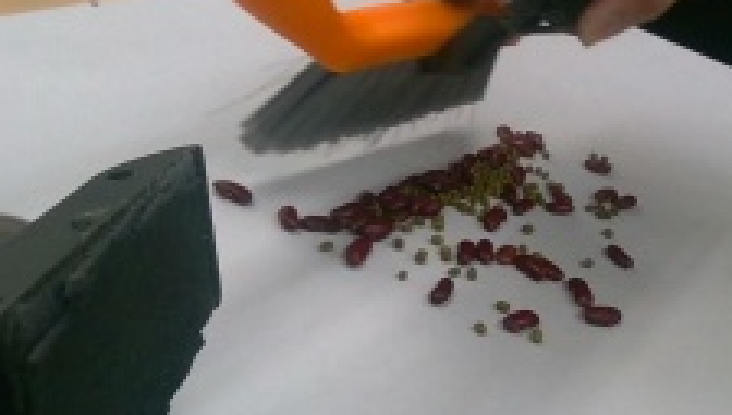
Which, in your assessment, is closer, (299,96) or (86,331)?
(86,331)

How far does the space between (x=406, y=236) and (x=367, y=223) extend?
0.02 m

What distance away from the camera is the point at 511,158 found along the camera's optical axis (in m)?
0.38

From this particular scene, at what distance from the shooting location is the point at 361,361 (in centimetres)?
25.4

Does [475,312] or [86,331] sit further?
[475,312]

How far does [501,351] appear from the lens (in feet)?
0.87

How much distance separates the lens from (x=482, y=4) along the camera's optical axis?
30.1 centimetres

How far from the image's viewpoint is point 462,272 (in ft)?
0.98

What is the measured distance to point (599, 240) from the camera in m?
0.33

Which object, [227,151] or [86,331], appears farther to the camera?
[227,151]

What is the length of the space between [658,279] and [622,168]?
10.0 centimetres

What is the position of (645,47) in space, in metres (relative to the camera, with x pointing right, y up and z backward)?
(0.245, 0.140, -0.587)

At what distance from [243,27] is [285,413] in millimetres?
304

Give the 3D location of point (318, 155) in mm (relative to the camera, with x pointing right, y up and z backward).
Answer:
(-22, 26, -360)

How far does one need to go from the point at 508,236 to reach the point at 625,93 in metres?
0.23

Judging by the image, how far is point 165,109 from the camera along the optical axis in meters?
0.37

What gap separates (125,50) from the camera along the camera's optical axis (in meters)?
0.42
